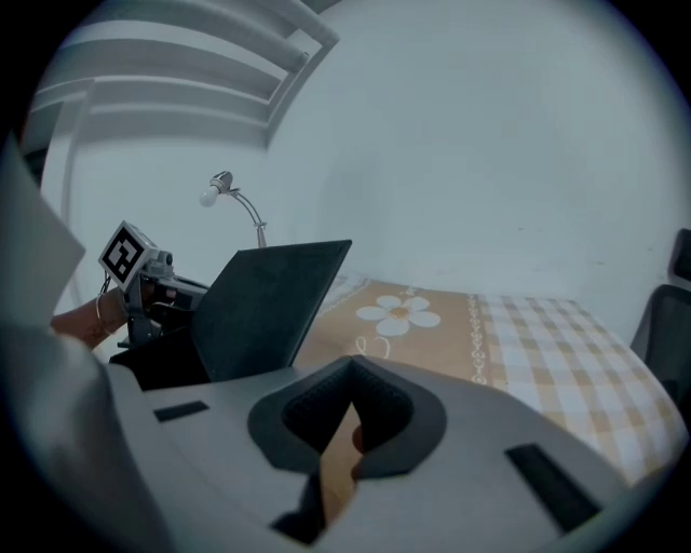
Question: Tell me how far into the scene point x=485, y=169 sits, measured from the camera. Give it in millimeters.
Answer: 295 mm

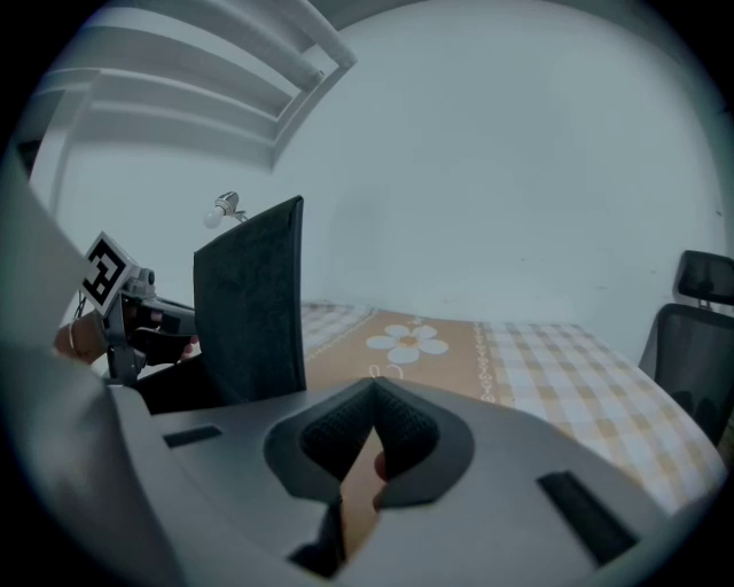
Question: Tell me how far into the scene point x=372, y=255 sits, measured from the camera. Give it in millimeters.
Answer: 567 mm

